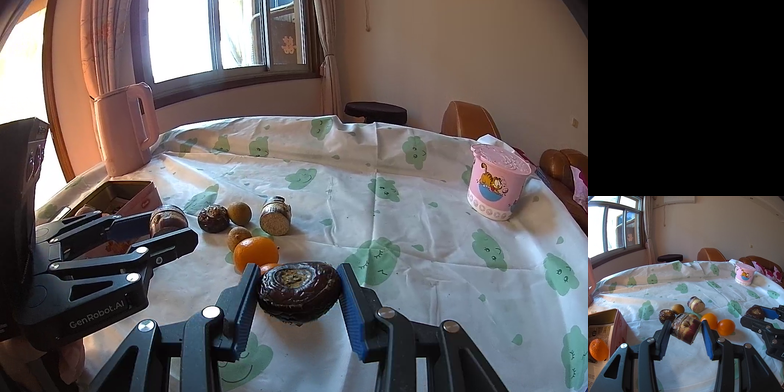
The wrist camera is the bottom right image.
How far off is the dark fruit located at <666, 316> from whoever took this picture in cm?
roughly 18.4cm
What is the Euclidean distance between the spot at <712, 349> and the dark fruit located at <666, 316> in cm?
roughly 13.3cm
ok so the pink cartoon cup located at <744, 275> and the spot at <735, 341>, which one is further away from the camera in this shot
the pink cartoon cup located at <744, 275>
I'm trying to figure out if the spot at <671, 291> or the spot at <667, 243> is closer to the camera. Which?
the spot at <671, 291>
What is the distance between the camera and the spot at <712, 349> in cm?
roughly 6.6cm
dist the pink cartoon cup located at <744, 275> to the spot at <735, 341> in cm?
roughly 30.4cm
